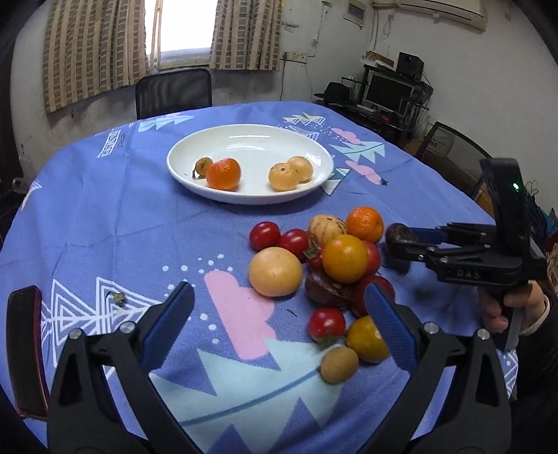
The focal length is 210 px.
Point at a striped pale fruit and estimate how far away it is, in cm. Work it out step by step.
Pixel: (324, 229)
Edge pixels: (309, 235), (340, 219)
Size in the image = sqrt((340 - 309)^2 + (235 - 219)^2) = 35 px
Actual size ≈ 3.6 cm
Depth = focal length * actual size / size in the image = 210 * 3.6 / 35 = 21.6 cm
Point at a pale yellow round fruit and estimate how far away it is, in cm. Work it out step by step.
Pixel: (274, 270)
Edge pixels: (248, 272), (302, 272)
Size in the image = 302 - 248 = 54 px
Actual size ≈ 4.5 cm
Depth = focal length * actual size / size in the image = 210 * 4.5 / 54 = 17.5 cm
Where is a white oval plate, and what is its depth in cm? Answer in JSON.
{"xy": [258, 147], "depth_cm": 38.9}
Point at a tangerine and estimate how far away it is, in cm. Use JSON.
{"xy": [223, 174], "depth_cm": 25.0}
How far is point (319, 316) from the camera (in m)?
0.146
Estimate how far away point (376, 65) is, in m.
1.244
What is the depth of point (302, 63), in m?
1.322
